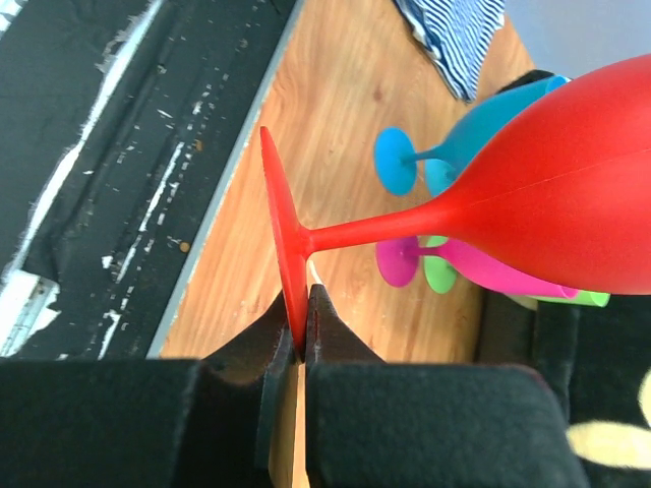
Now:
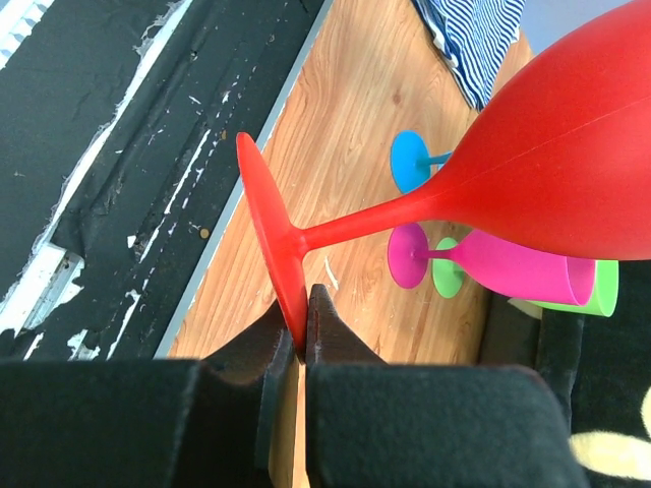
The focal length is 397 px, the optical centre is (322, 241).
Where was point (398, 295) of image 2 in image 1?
[389, 294]
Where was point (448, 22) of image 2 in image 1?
[426, 14]
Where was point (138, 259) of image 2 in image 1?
[115, 279]
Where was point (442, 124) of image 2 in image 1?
[427, 118]
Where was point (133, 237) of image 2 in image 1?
[109, 257]
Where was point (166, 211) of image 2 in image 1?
[141, 229]
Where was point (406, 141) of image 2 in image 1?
[390, 138]
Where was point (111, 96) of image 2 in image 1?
[75, 116]
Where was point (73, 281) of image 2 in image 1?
[49, 306]
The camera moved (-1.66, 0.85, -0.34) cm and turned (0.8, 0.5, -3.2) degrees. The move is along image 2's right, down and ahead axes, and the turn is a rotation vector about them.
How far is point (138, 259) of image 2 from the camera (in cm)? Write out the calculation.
Match in image 1: (115, 279)
Lens distortion: small
With the camera's turn undone = (115, 279) rotated by (-0.8, -0.5, 3.2) degrees = (108, 273)
Disparity in x = 108 − 138 = -30 px
Pixels from centre = 108 − 322 = -214 px
Depth = (focal length × move right − pixels from centre × move ahead) ÷ disparity = (397 × (-1.66) − (-214) × (-0.34)) ÷ (-30) = (-659.02 − 72.76) ÷ (-30) = -731.78 ÷ (-30) = 24.4 cm
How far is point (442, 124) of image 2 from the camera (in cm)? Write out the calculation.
Match in image 1: (427, 118)
Lens distortion: small
With the camera's turn undone = (427, 118) rotated by (-0.8, -0.5, 3.2) degrees = (429, 130)
Disparity in x = 429 − 442 = -13 px
Pixels from centre = 429 − 322 = 107 px
Depth = (focal length × move right − pixels from centre × move ahead) ÷ disparity = (397 × (-1.66) − 107 × (-0.34)) ÷ (-13) = (-659.02 − (-36.38)) ÷ (-13) = -622.64 ÷ (-13) = 47.9 cm
